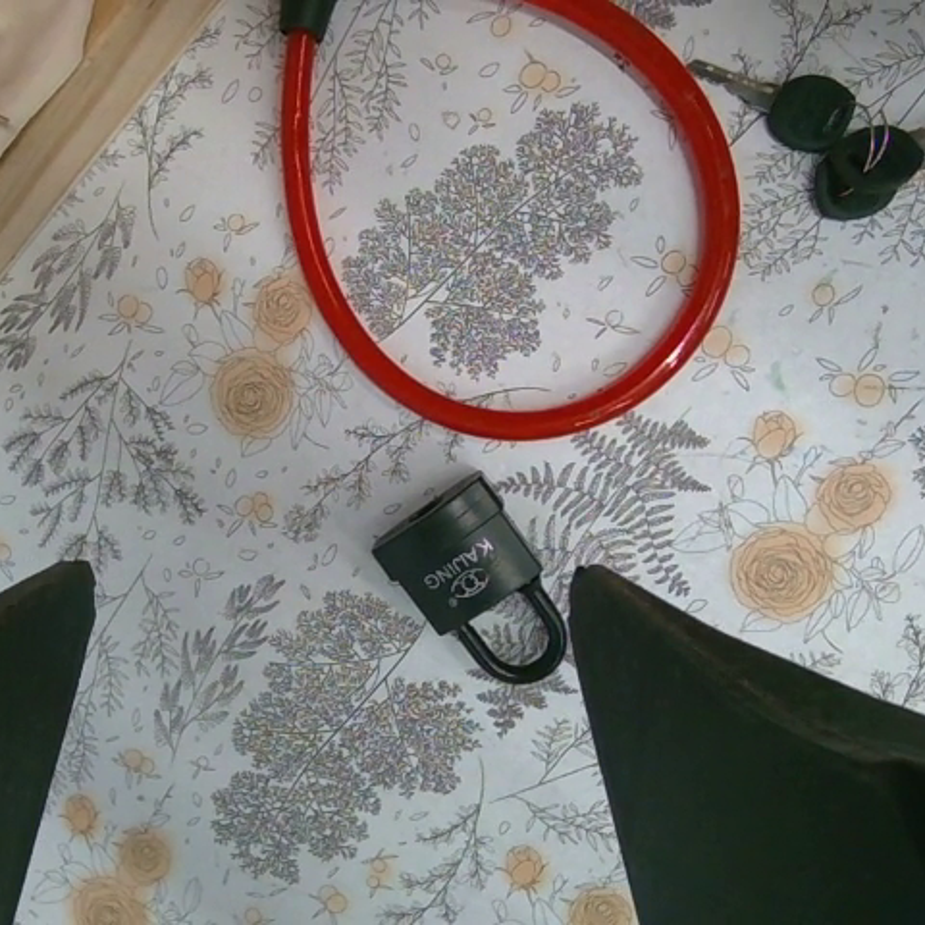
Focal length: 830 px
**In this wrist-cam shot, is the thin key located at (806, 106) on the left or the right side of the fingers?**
right

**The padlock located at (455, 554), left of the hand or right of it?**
right

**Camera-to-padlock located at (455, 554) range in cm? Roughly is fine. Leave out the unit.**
34

